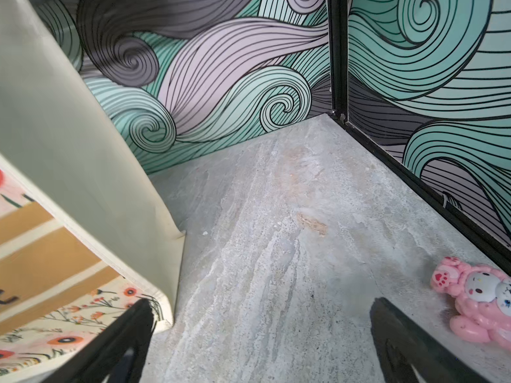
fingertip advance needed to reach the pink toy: 5.3cm.
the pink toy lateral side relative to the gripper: Right.
